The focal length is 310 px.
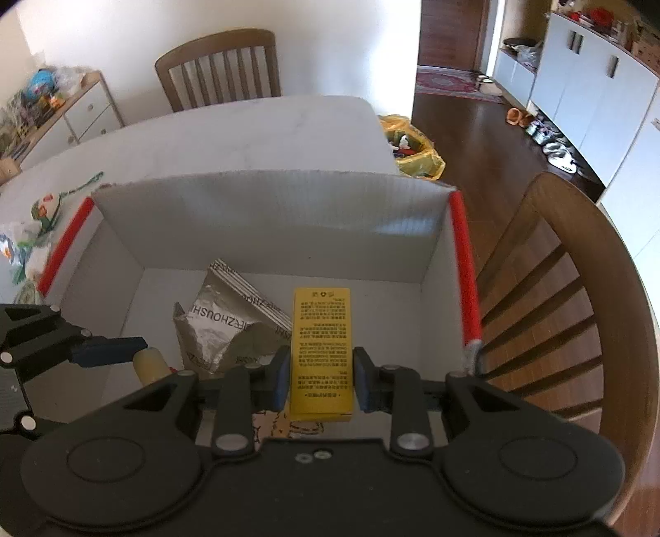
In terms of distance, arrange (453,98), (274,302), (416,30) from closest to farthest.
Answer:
(274,302), (416,30), (453,98)

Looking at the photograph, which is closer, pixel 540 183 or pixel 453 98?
pixel 540 183

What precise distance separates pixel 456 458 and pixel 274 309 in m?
0.194

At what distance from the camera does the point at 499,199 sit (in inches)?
52.68

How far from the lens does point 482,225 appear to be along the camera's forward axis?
1.253 m

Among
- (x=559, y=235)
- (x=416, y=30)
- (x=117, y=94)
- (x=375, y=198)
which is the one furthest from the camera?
(x=117, y=94)

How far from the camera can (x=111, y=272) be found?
0.751ft

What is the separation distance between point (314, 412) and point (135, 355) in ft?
0.421

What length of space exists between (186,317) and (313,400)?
0.122m

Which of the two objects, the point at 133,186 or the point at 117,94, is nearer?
the point at 133,186

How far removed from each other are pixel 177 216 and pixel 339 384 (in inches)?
6.90

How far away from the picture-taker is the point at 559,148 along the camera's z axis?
4.698 feet

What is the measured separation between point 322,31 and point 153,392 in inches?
47.47

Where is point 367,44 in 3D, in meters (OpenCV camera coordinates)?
(0.161, -0.879, 0.883)

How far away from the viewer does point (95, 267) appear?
20.7 cm

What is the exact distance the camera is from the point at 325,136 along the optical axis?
1.242ft

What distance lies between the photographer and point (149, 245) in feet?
0.813

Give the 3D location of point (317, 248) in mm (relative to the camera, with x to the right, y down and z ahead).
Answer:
(-5, -25, 230)

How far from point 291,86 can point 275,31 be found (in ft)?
0.822

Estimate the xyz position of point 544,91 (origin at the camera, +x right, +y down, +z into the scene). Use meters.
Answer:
(1.558, -1.341, 1.431)

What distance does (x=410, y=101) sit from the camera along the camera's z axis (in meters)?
1.098

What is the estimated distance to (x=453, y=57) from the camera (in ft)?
6.814

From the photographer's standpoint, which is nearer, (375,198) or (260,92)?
(375,198)
